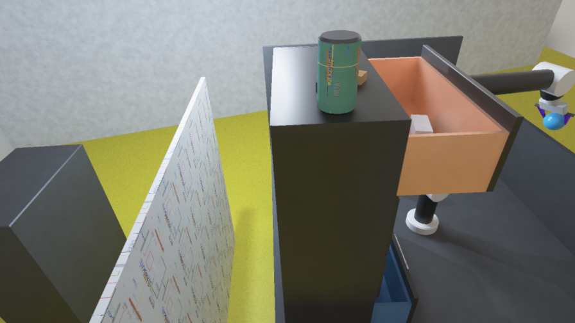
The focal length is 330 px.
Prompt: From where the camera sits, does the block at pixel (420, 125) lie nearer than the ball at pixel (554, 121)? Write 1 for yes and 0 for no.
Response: 1

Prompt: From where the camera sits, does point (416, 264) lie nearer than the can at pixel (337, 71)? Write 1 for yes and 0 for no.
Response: 0

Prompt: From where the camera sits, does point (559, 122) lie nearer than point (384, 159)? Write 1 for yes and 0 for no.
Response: 0

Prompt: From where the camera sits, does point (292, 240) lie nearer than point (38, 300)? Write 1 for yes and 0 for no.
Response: 1

